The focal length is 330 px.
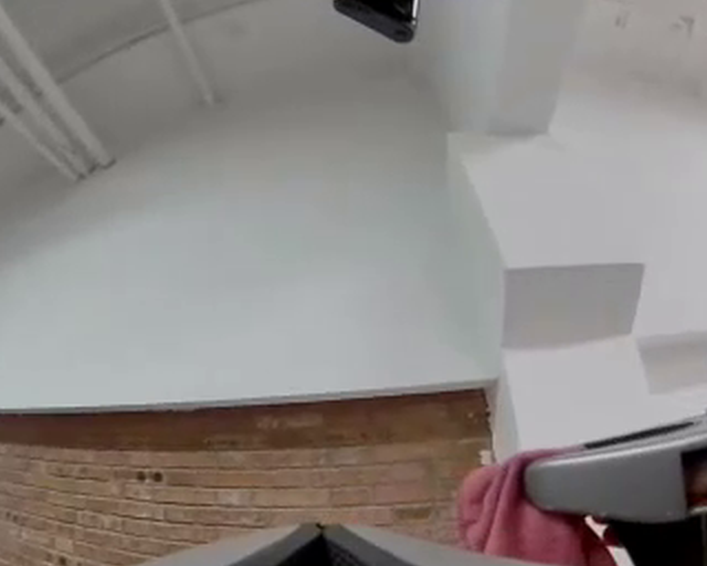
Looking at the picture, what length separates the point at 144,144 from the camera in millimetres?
1594

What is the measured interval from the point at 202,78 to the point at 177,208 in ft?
2.73

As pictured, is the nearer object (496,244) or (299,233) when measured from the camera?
(496,244)

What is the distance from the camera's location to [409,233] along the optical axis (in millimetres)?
1081

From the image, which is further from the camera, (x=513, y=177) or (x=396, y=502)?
(x=513, y=177)

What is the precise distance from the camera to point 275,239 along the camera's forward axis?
1.12 meters

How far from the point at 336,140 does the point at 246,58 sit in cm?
77.1

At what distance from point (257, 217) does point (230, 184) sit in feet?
0.82

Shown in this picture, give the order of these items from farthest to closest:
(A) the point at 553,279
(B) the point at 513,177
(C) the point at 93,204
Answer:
(C) the point at 93,204 > (B) the point at 513,177 > (A) the point at 553,279

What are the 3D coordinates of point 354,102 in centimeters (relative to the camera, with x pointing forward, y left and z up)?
(152.1, -1.5, 83.8)

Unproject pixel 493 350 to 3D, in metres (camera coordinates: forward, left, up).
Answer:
(0.842, -0.371, -0.167)

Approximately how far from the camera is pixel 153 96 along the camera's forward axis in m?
1.59

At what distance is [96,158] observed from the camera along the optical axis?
1.52 m

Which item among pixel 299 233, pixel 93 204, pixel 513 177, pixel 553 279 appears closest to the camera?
pixel 553 279

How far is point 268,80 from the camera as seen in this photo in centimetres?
169.1

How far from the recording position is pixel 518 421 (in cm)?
70.7

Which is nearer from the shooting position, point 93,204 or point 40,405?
point 40,405

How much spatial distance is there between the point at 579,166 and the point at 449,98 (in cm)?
58.3

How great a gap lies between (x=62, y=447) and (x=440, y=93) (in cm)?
206.9

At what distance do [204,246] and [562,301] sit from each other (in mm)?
1118

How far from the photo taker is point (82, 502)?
777mm

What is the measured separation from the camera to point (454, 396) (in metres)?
0.93

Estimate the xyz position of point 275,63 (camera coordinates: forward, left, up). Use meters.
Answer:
(1.623, 0.377, 1.161)
